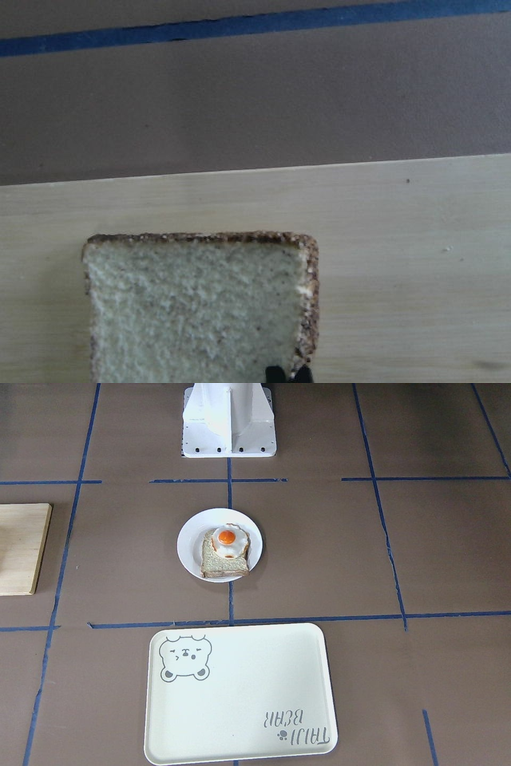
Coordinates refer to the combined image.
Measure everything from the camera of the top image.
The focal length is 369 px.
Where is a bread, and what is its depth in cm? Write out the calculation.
Position in the image: (199, 311)
Endpoints: (92, 310), (318, 305)
Size in pixels = sqrt((318 - 92)^2 + (310 - 305)^2) = 226 px
Physical size ≈ 8.4 cm
Depth = focal length * physical size / size in pixels = 369 * 8.4 / 226 = 13.7 cm
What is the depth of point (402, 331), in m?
0.177
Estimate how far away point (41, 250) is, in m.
0.189
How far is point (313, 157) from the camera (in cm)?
19.6
